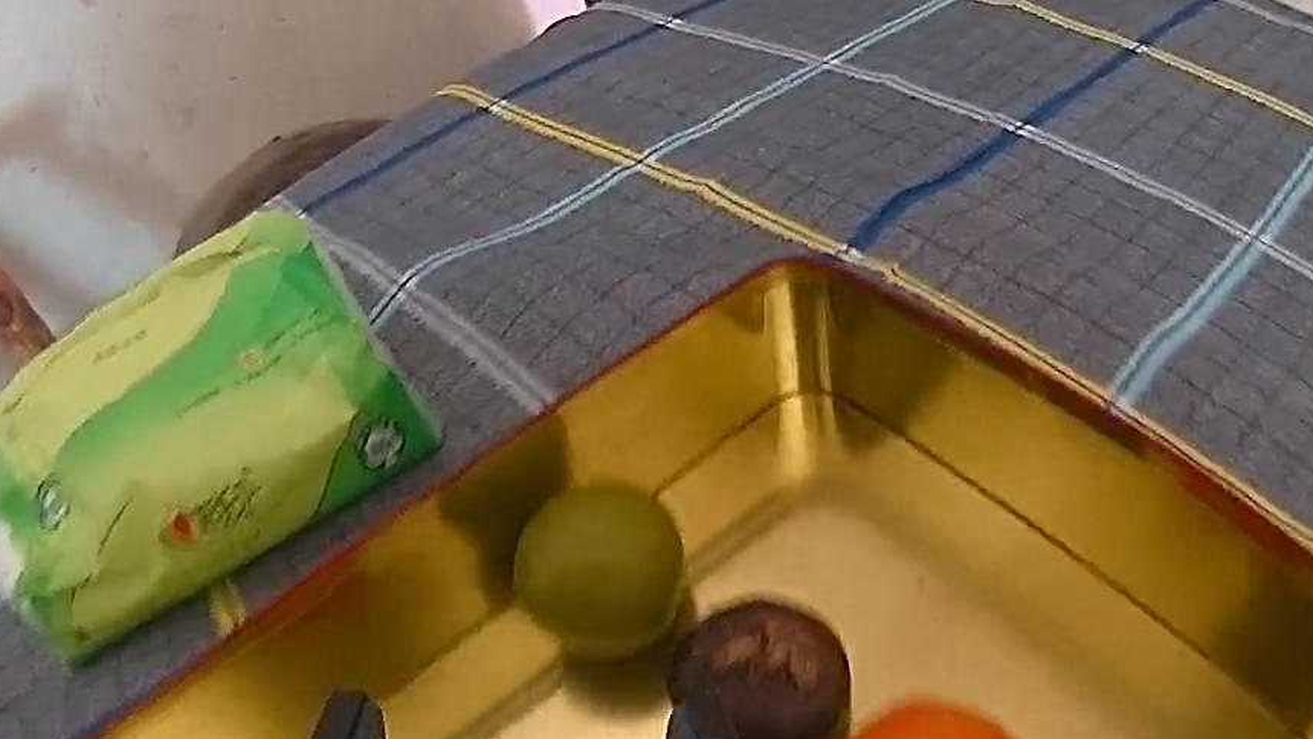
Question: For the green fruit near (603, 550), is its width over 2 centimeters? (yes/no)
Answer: Yes

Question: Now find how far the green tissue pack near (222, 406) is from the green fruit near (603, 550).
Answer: About 11.3 centimeters

